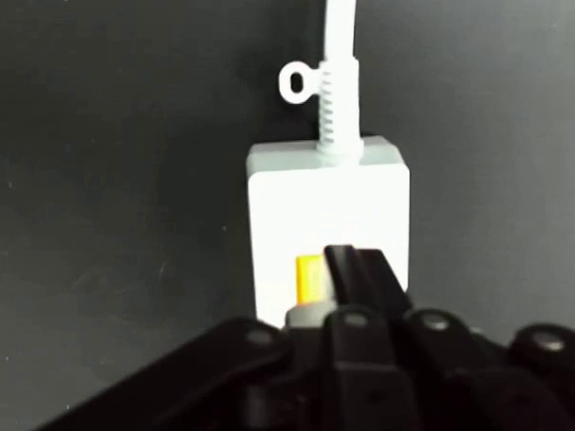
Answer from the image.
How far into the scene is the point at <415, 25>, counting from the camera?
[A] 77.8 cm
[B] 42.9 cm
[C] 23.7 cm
[C]

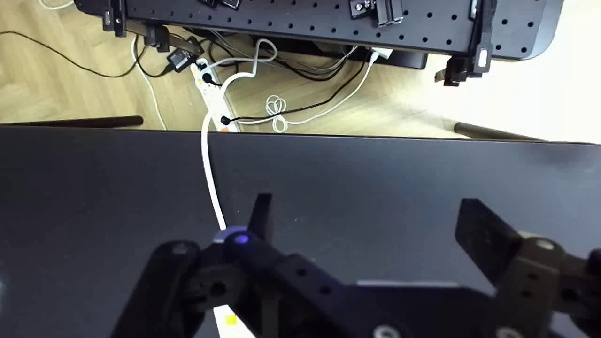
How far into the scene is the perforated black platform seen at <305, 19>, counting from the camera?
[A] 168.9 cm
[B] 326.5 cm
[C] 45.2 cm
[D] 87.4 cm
[C]

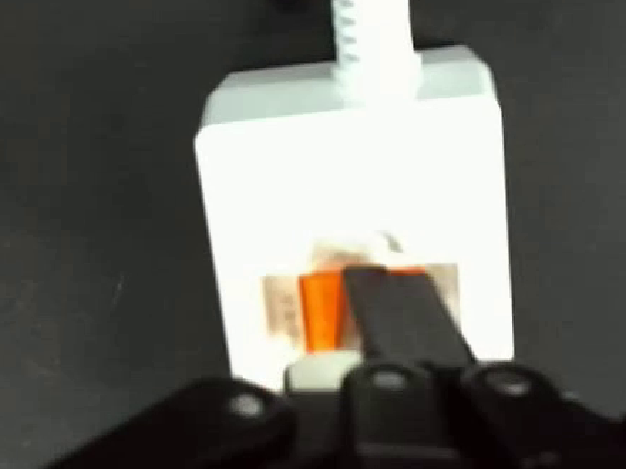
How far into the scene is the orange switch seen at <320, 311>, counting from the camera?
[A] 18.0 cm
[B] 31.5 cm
[A]

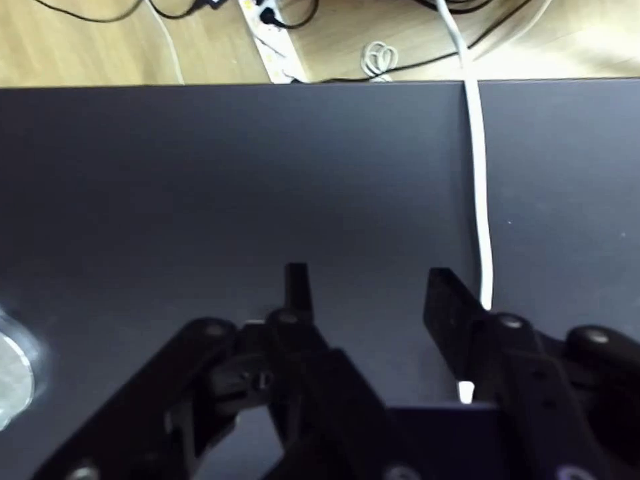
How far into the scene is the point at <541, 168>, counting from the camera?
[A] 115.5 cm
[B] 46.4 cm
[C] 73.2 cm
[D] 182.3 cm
[B]

